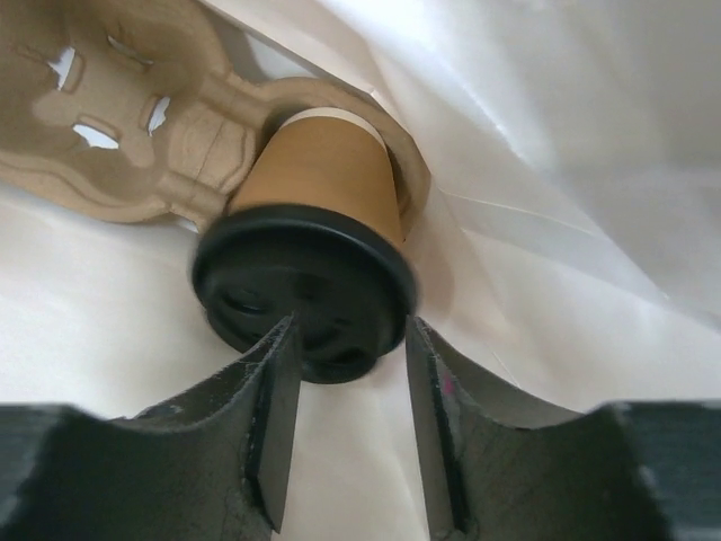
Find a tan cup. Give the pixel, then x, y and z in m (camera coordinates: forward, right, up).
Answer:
[320, 170], at (0.187, -0.016, 0.043)

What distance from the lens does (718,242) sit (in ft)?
1.145

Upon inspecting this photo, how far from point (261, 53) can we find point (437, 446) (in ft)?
0.709

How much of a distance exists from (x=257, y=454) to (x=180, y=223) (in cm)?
20.0

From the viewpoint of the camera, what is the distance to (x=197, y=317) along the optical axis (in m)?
0.285

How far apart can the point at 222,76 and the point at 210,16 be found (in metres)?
0.028

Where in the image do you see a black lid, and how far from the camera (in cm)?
[304,282], 15.1 cm

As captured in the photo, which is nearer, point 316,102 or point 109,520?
point 109,520

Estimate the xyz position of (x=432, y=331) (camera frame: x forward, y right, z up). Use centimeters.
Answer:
(13.3, 2.2, -1.8)

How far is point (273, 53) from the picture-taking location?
235 mm

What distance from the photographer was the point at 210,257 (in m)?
0.159

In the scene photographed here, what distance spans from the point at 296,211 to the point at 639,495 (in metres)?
0.129

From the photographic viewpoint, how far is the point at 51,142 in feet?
0.759

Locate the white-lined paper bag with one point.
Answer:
(541, 135)

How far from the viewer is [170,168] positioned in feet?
0.807

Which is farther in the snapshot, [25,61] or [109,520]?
[25,61]

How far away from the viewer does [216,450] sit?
66 mm

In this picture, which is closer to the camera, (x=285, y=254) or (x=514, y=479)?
(x=514, y=479)

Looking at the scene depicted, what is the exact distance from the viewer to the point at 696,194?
33.0 cm

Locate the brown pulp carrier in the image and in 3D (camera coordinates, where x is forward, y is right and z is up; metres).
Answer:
(108, 112), at (0.231, -0.132, 0.084)

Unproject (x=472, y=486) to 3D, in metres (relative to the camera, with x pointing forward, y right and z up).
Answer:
(0.073, 0.019, -0.036)
